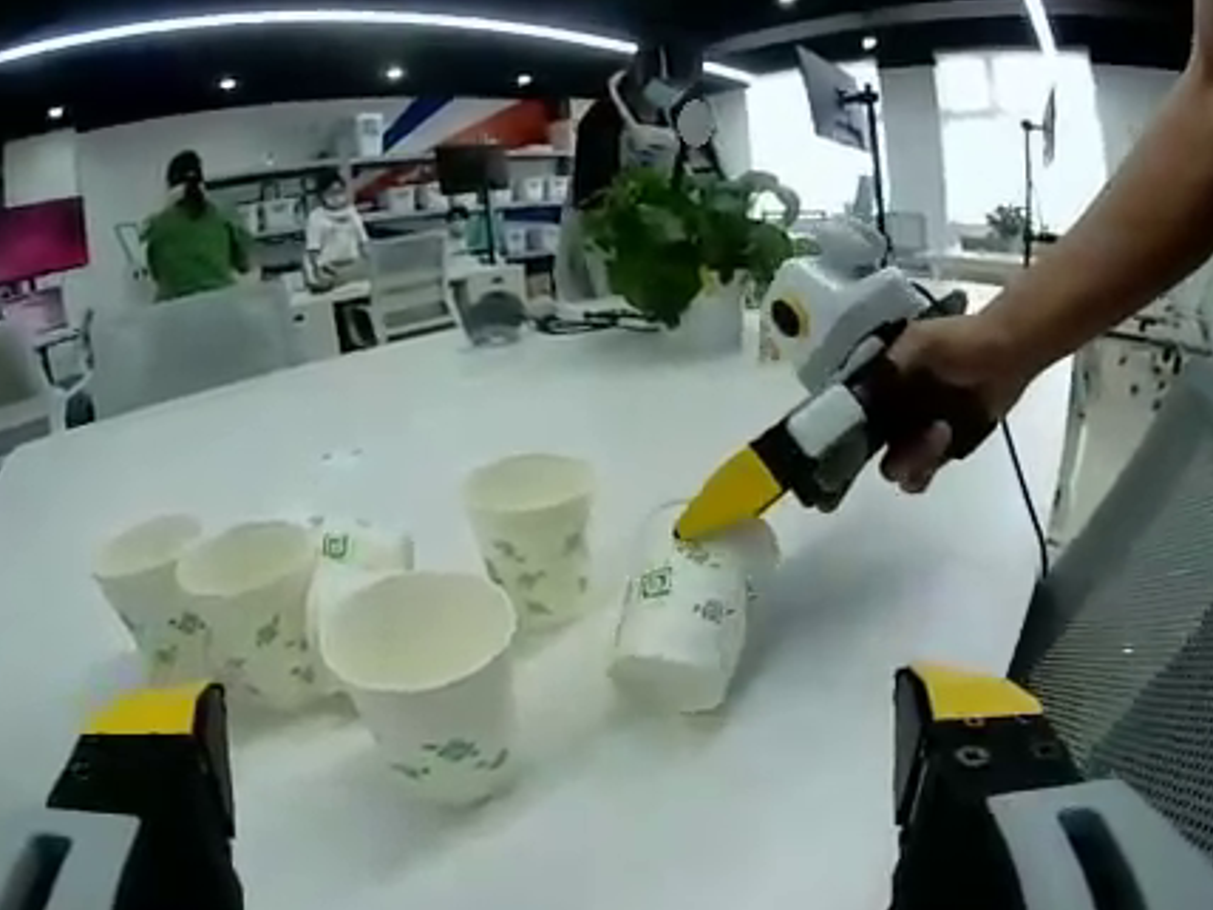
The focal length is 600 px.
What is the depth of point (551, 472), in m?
0.346
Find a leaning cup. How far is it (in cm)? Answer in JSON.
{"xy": [678, 619], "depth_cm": 23.9}
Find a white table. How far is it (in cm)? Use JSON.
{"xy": [826, 863], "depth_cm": 15.6}
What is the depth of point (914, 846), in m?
0.062
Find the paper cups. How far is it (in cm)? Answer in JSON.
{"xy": [432, 605], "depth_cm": 23.4}
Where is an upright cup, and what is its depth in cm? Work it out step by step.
Position in the image: (531, 534)
Edge pixels: (477, 544), (588, 544)
Size in the image = 588 - 477 = 111 px
True size ~ 5.8 cm
Distance from the camera = focal length * true size / size in the image = 600 * 5.8 / 111 = 31.4 cm
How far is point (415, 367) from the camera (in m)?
1.027
